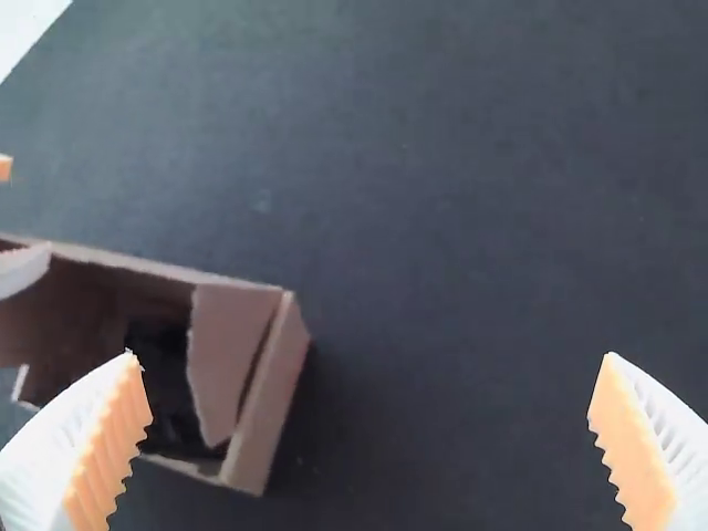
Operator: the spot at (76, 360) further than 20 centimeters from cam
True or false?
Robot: true
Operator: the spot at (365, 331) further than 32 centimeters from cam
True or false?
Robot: true
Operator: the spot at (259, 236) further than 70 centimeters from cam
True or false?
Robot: false
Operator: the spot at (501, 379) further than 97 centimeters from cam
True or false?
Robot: false
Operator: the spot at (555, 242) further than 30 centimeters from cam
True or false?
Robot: true
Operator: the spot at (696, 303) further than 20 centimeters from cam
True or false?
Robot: true
